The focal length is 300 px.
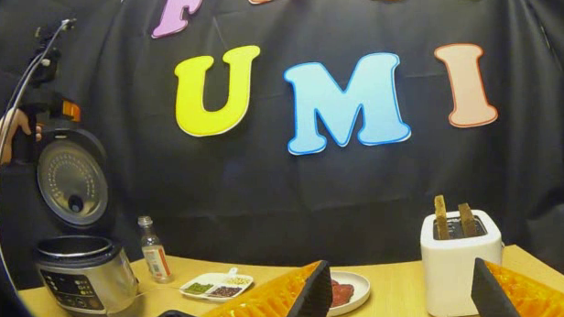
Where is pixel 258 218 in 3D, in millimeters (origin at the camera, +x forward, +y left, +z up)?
(862, 78, -198)

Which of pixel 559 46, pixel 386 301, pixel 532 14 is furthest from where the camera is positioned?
pixel 532 14

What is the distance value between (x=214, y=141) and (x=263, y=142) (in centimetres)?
16.8

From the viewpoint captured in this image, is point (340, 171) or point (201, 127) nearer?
point (340, 171)

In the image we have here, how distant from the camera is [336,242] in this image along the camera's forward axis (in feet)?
2.58

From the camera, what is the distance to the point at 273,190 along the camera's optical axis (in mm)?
851

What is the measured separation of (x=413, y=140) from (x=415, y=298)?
481 mm

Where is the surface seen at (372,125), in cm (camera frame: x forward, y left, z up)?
(77.1, -24.6, 10.2)

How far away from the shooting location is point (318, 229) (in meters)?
0.81

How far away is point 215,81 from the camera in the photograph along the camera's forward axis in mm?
930

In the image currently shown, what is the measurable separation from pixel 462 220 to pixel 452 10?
0.83 meters

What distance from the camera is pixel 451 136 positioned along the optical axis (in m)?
0.71

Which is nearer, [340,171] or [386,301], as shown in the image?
[386,301]

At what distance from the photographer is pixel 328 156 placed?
0.81 metres

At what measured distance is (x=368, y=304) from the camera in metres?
0.47

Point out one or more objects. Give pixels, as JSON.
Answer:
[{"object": "rice cooker", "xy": [83, 274]}]

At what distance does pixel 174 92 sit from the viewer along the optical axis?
3.210 feet

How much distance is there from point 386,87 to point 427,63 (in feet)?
0.51
